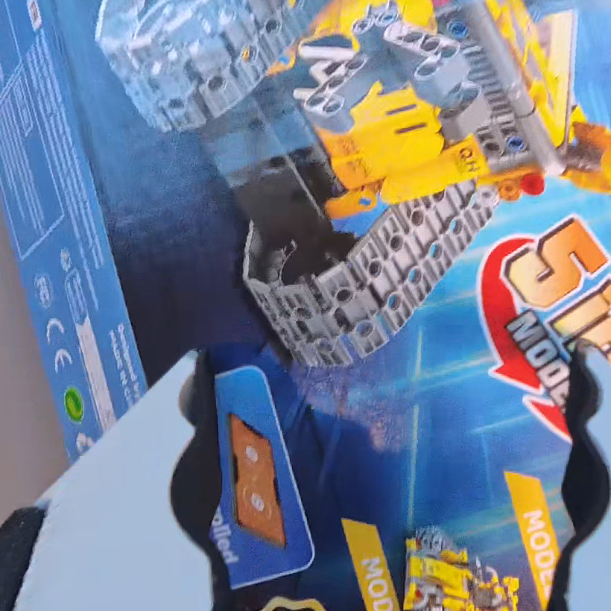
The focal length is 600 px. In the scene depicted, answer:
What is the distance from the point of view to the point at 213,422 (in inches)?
5.22

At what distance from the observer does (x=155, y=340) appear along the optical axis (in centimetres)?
16.4

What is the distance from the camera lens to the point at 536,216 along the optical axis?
15.2 centimetres

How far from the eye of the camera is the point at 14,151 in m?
0.204

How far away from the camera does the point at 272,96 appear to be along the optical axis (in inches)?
6.61

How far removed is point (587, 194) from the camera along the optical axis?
15.1cm

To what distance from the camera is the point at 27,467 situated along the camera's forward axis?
23.6 cm

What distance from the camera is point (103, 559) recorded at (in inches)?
3.11
